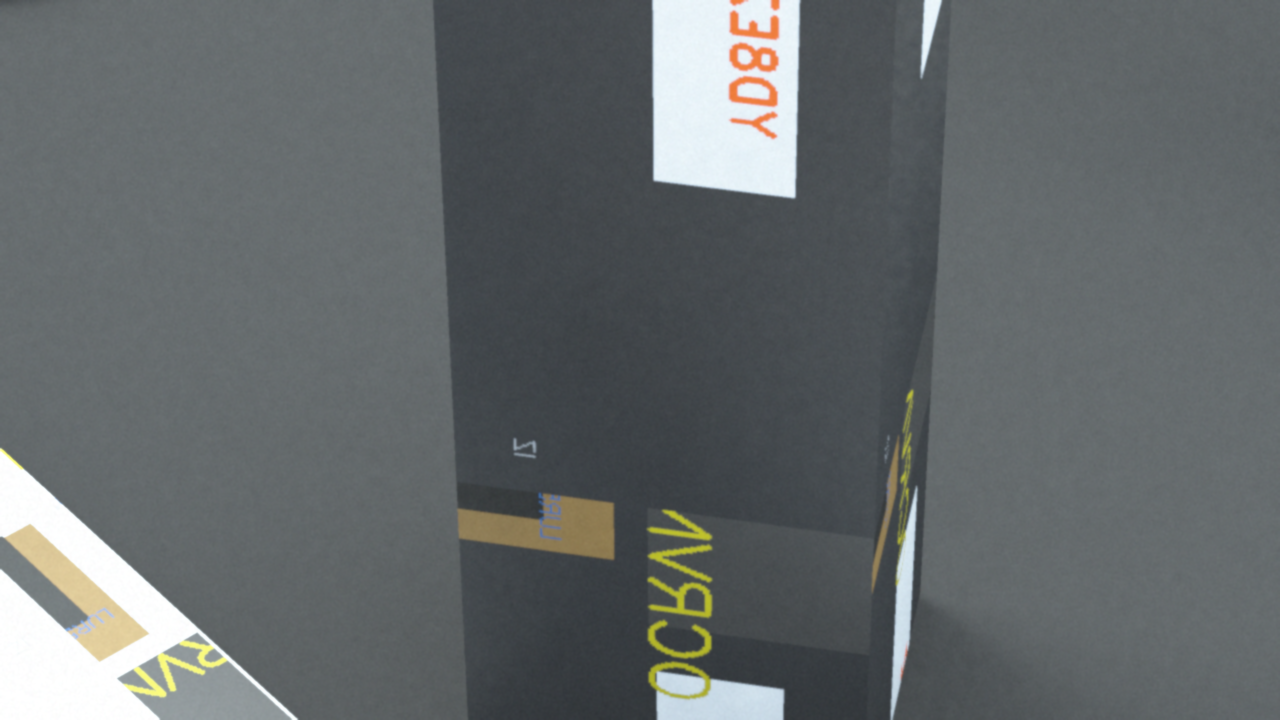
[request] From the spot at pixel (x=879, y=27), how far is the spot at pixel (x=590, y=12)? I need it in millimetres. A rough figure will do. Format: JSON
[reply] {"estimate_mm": 41}
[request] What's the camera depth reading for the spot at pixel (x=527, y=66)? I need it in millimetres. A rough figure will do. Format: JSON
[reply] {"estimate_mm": 591}
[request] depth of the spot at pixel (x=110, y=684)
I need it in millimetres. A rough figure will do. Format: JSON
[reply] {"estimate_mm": 702}
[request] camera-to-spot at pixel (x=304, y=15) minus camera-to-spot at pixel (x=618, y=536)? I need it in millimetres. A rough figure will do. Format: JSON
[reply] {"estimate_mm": 215}
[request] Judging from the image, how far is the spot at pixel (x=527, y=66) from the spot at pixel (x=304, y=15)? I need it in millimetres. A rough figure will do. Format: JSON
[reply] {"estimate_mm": 279}
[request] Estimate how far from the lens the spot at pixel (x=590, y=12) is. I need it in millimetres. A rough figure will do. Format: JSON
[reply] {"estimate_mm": 582}
